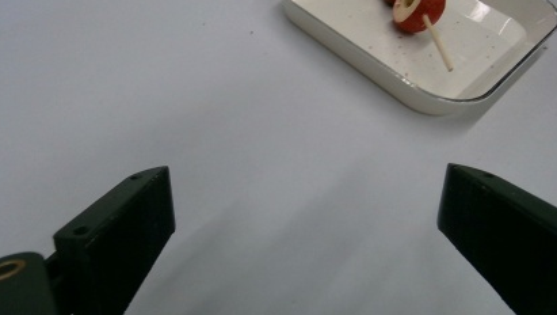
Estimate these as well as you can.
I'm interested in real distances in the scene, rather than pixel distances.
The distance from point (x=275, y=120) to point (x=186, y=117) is 0.046m.
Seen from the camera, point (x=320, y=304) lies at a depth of 0.109m.
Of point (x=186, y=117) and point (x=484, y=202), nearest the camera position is point (x=484, y=202).
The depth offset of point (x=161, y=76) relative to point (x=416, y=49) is -0.025m.
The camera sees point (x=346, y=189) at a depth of 0.135m.
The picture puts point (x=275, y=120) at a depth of 0.153m.
